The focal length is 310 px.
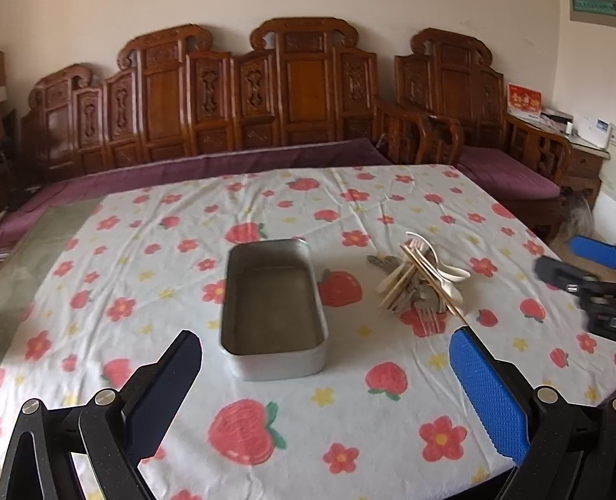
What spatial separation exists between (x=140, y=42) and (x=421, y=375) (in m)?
1.712

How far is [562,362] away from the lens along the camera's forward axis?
0.997 ft

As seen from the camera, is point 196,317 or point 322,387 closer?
point 322,387

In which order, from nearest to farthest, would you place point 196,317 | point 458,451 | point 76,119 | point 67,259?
point 458,451 → point 196,317 → point 67,259 → point 76,119

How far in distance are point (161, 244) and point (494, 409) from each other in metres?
0.609

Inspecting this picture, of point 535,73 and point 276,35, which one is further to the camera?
point 535,73

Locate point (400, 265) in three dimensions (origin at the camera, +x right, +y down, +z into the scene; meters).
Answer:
(0.152, 0.026, 0.488)

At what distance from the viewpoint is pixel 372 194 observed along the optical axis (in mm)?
714

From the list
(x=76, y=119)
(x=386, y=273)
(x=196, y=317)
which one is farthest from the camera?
(x=76, y=119)

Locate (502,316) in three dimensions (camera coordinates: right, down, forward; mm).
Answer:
(293, 102, 391)

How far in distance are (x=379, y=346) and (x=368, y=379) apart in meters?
0.053

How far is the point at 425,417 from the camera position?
0.933 feet

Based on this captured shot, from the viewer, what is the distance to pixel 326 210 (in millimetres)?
653

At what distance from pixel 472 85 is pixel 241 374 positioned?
175.4 centimetres

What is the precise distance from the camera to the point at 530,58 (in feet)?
4.179

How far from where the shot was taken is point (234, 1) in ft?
3.586

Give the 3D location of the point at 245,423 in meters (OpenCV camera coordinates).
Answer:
(-0.070, 0.187, 0.289)

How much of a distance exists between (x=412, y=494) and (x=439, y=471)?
38mm

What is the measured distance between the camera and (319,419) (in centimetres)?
29.3

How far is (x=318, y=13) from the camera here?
3.841 ft

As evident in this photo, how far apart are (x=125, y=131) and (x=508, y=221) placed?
164.6cm

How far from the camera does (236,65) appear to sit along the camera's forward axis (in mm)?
1236

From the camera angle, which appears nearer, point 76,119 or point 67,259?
point 67,259
